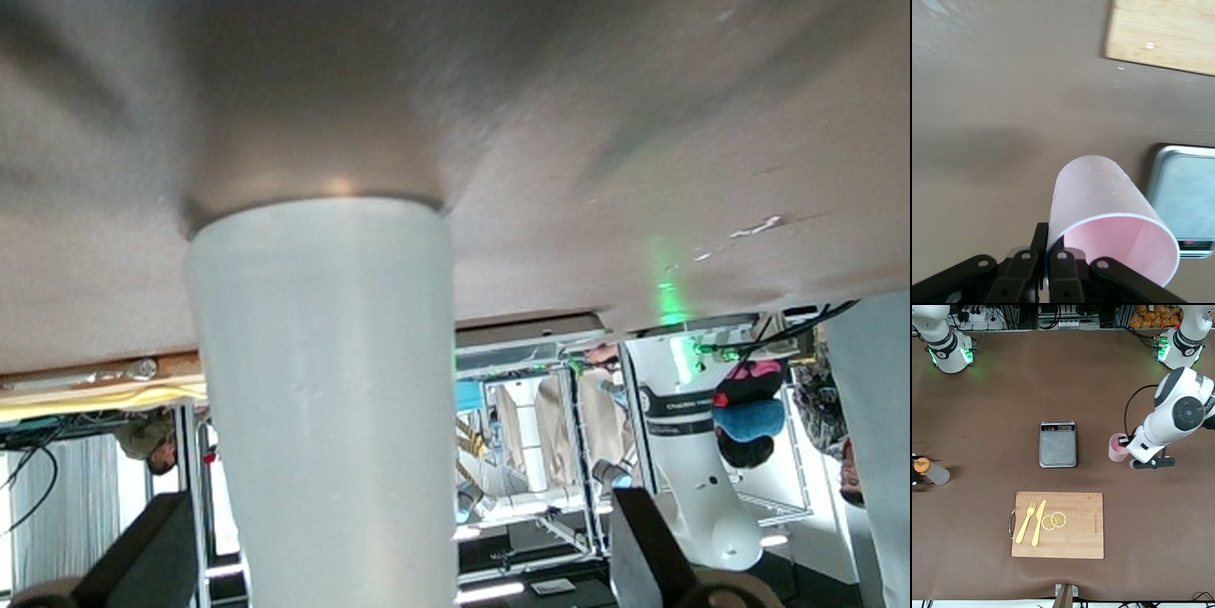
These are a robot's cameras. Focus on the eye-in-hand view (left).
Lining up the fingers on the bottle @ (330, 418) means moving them 1.6 cm left and 2.0 cm up.
